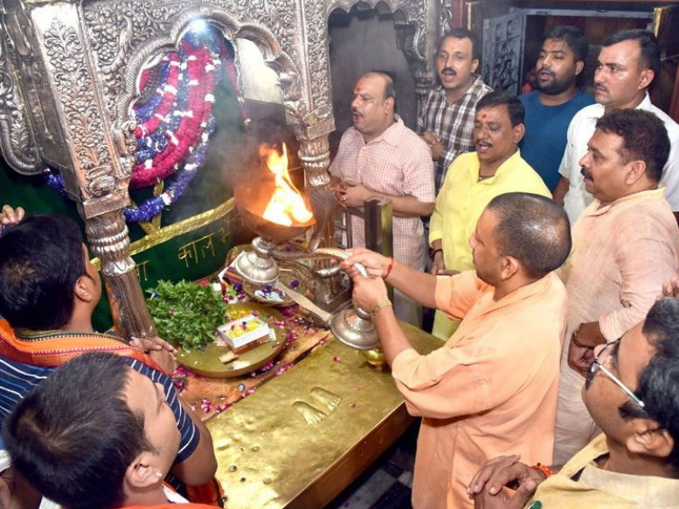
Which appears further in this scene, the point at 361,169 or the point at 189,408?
the point at 361,169

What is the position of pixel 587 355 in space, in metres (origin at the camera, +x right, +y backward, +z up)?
(1.33, -2.84, -0.54)

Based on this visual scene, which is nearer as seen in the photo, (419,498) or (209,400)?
(419,498)

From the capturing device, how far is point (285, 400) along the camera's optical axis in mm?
3028

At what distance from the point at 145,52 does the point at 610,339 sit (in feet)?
9.42

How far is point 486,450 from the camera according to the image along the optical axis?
2.19m

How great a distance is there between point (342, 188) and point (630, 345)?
118 inches

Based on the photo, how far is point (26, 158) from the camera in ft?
10.3

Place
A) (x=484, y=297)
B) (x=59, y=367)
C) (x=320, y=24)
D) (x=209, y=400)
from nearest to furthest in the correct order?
(x=59, y=367)
(x=484, y=297)
(x=209, y=400)
(x=320, y=24)

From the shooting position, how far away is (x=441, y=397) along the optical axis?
6.70 feet

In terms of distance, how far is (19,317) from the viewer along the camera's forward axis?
182 cm

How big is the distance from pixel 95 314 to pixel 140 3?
7.74 feet

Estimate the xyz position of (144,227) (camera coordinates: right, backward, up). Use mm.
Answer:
(-1572, -4236, 218)

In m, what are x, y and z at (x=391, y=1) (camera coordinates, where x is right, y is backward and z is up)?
(0.45, -4.53, 2.17)

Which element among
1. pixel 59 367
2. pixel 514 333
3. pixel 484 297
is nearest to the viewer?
pixel 59 367

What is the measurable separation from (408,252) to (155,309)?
2.00 metres

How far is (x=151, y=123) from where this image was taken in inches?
153

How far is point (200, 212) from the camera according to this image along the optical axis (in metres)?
4.64

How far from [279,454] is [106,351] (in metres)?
1.27

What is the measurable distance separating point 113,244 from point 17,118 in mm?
892

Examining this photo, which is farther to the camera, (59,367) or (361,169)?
(361,169)

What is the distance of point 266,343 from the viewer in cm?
349

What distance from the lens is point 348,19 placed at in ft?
16.9
